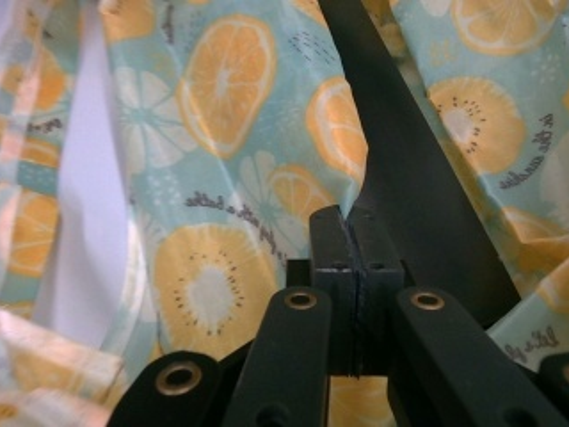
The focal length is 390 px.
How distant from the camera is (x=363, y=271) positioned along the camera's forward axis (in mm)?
81

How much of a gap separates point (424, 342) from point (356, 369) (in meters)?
0.027

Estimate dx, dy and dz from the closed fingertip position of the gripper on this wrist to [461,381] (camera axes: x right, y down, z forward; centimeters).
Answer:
(0.8, 1.6, -6.1)

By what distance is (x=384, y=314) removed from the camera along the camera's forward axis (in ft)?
0.264

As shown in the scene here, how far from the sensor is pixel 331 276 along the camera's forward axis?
0.080 m

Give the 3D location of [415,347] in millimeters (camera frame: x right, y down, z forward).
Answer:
(22, 22, 63)

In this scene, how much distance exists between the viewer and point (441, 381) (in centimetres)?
5.3

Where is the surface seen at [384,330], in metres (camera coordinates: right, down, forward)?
(0.021, 0.025, 0.081)

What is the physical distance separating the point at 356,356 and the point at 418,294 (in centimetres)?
2.0

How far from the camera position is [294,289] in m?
0.077

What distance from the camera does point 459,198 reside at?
169mm

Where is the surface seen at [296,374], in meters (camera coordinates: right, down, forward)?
(0.002, 0.023, 0.054)

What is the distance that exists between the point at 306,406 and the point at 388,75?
184 millimetres

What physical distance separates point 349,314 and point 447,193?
0.369 feet

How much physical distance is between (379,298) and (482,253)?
104mm

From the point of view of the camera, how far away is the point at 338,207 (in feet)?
0.392

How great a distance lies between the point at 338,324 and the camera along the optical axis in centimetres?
8.1

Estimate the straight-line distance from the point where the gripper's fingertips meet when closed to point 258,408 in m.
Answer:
0.068

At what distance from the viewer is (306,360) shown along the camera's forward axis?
0.188 ft
